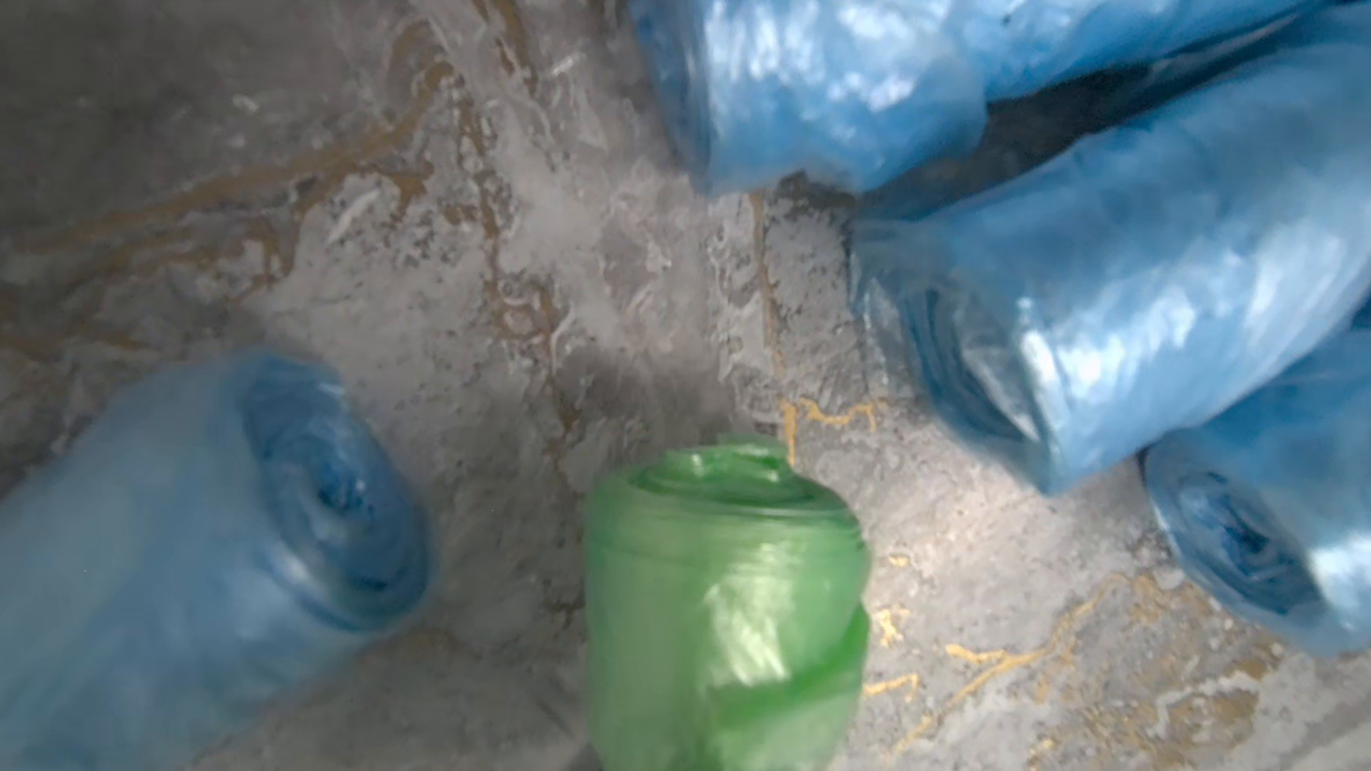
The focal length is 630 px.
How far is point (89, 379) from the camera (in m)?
0.095
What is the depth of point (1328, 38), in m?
0.077
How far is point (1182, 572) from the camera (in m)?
0.120
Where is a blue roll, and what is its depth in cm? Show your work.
Location: (1115, 292)
Edge pixels: (1216, 76), (1332, 331)
Size in the image = √((1332 − 1216)² + (331 − 76)²) = 280 px
Physical size ≈ 3.3 cm
Depth = focal length × physical size / size in the image = 630 × 3.3 / 280 = 7.4 cm
